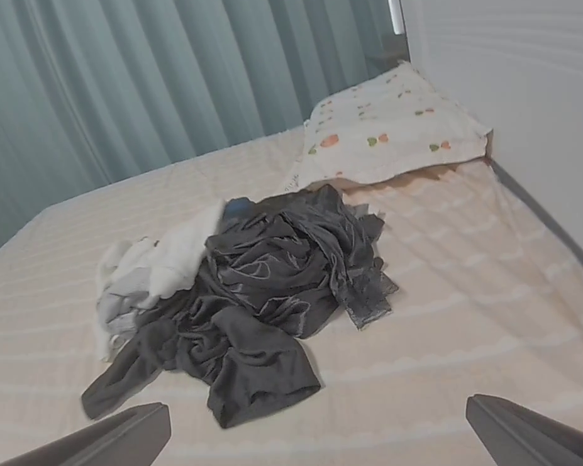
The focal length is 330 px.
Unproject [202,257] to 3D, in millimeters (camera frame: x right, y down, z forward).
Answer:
(-134, 36, 482)

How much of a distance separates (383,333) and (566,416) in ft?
0.71

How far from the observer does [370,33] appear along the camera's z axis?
137.4 cm

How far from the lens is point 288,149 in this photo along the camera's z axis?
1043 mm

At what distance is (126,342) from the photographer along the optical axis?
1.628ft

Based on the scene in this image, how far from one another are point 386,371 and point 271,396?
0.13m

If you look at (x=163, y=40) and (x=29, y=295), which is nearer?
(x=29, y=295)

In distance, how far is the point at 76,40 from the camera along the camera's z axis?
1.39 m

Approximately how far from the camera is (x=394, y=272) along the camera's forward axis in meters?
0.45

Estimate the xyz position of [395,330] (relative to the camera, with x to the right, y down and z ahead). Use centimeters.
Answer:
(12.5, 11.7, 37.1)

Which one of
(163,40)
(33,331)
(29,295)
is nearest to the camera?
(33,331)

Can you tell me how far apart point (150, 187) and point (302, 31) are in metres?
0.97

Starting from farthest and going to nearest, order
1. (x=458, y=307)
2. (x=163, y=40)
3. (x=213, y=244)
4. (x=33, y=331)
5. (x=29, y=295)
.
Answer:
1. (x=163, y=40)
2. (x=29, y=295)
3. (x=33, y=331)
4. (x=213, y=244)
5. (x=458, y=307)

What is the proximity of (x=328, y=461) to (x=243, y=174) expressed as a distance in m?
0.83

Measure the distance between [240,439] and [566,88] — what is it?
1.776 ft

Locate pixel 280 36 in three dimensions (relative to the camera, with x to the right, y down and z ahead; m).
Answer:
(-0.060, -0.911, 1.383)

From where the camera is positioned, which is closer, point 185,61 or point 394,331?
point 394,331

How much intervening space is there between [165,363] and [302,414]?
0.674 ft

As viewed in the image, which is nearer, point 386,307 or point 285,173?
point 386,307

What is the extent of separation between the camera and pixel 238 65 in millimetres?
1454

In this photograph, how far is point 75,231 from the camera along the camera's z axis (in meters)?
1.08

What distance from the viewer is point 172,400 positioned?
14.79 inches

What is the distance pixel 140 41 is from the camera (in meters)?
1.40
